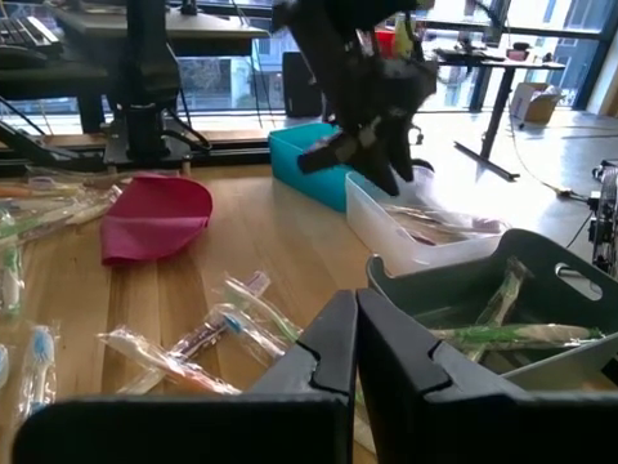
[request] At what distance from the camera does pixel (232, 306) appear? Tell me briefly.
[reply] Roughly 37.6 cm from the viewpoint.
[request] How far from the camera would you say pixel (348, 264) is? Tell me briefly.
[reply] That's 47.6 cm.
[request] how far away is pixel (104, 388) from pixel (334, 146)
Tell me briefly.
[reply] ~26.8 cm
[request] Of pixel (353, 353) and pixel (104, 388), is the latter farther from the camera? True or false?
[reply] True.
